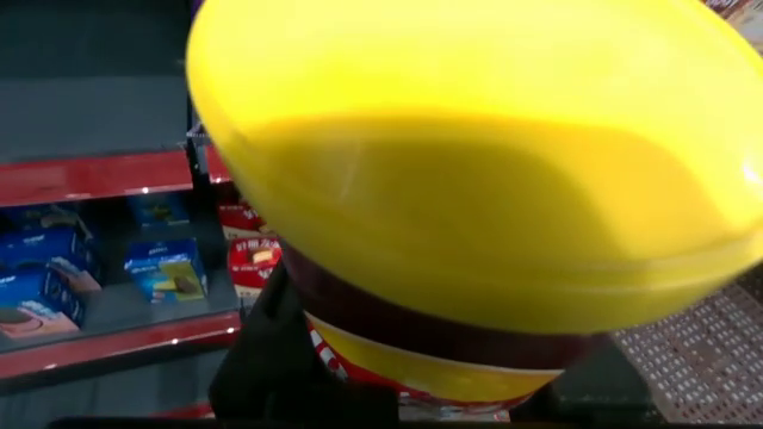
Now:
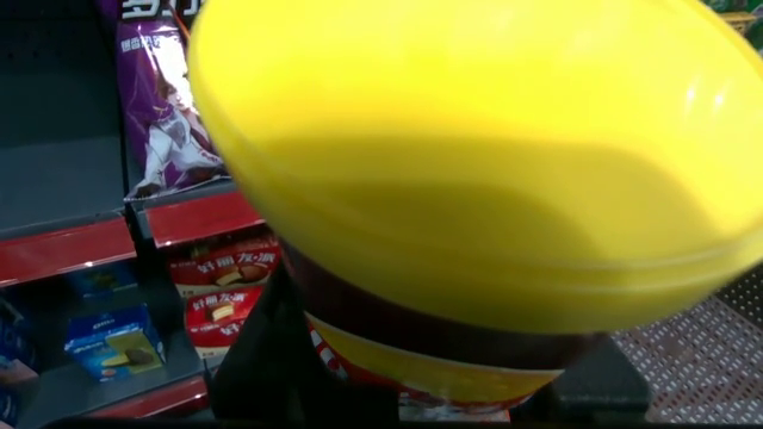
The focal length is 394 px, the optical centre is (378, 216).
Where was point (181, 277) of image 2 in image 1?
[228, 219]
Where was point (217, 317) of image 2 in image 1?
[257, 260]
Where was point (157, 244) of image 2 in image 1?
[212, 180]
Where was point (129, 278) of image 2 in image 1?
[182, 213]
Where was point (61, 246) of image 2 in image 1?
[129, 169]
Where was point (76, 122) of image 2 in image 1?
[150, 59]
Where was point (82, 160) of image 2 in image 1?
[153, 94]
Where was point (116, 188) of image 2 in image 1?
[180, 123]
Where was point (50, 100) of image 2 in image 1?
[130, 37]
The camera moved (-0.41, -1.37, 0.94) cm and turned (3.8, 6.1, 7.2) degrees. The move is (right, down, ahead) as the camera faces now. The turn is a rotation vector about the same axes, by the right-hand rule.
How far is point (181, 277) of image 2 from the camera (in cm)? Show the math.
In image 1: (228, 219)
Lens distortion: small
With the camera's turn undone = (228, 219) rotated by (-3.8, -6.1, -7.2) degrees = (180, 268)
Shift in y = 268 - 277 = -9 px, too small to triangulate
Depth by eye ≈ 70.8 cm
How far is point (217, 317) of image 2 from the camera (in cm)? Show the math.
In image 1: (257, 260)
Lens distortion: small
With the camera's turn undone = (257, 260) rotated by (-3.8, -6.1, -7.2) degrees = (216, 307)
Shift in y = 307 - 317 = -10 px
Pixels from centre = 307 - 216 = 91 px
Depth = (focal length × move down - pixels from centre × move ahead) / shift = (394 × (-1.37) - 91 × 0.94) / (-10) = (-539.78 - 85.54) / (-10) = -625.32 / (-10) = 62.5 cm
